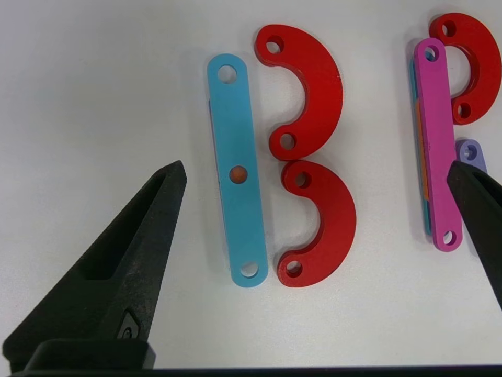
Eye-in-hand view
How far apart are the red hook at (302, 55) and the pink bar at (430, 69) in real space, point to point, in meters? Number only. 0.078
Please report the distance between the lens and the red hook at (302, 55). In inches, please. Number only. 7.2
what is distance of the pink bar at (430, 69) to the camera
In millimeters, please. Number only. 199
